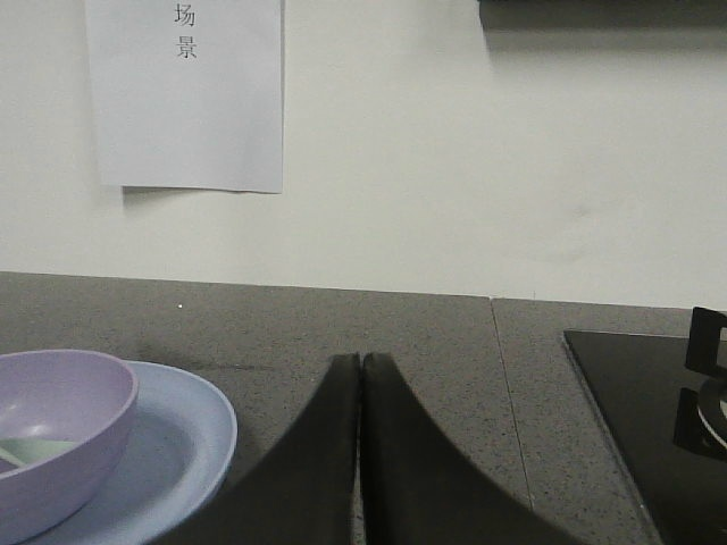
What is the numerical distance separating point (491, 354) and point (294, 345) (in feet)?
0.574

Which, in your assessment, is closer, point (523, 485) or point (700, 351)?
point (523, 485)

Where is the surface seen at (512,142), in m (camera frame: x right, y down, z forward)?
(0.158, -0.118, 0.603)

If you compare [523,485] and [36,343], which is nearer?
[523,485]

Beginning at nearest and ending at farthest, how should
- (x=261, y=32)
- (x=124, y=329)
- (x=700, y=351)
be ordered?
(x=700, y=351) → (x=124, y=329) → (x=261, y=32)

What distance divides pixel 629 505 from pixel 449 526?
11.78 inches

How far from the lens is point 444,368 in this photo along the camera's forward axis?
0.467 m

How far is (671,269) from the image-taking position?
0.611 m

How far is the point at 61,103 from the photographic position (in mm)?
672

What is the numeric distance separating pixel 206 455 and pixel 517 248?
420 mm

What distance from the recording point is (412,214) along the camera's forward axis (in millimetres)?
637

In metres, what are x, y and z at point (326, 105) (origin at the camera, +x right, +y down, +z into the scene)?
(-0.042, -0.163, 0.622)

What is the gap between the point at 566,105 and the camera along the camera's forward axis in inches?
23.11

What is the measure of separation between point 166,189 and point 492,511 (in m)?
0.668

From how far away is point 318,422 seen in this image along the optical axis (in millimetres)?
87

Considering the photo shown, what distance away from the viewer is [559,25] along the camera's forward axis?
0.570m

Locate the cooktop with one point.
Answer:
[636,420]

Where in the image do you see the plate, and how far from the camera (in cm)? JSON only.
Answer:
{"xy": [187, 437], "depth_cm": 34.6}

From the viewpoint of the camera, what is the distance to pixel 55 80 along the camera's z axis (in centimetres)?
66.5
